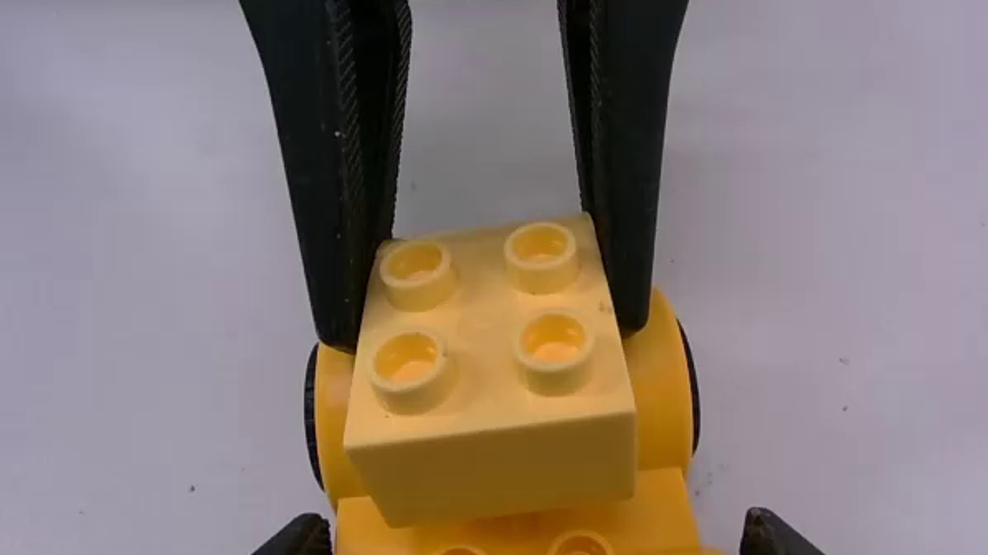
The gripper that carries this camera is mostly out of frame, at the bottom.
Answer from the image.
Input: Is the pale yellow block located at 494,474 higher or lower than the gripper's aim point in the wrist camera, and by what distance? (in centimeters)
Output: 2.1 centimetres up.
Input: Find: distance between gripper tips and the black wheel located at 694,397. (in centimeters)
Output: 3.5 centimetres.
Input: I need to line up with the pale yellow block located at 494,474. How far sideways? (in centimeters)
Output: 0.5 centimetres left.
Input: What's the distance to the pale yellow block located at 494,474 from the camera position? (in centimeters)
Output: 7.9 centimetres.
